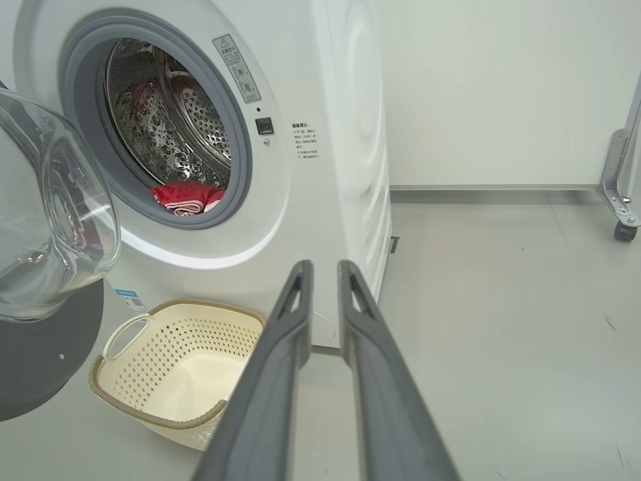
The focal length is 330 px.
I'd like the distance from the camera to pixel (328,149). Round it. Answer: roughly 43 centimeters
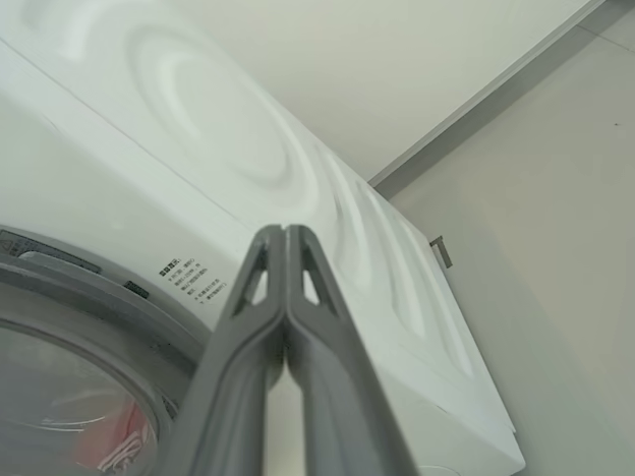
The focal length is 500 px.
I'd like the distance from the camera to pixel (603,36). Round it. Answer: roughly 98 centimeters
